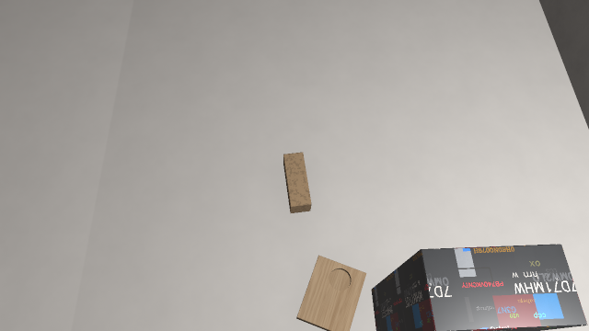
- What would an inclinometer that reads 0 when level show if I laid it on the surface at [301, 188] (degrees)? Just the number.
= 0
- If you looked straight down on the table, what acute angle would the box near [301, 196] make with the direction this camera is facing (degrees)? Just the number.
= 11
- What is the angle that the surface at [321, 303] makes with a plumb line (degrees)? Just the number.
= 90
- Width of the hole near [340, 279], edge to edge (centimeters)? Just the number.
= 3
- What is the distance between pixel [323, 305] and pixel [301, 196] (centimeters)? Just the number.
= 16
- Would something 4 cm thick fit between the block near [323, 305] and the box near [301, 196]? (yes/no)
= Yes.
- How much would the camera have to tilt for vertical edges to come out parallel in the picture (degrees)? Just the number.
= 65
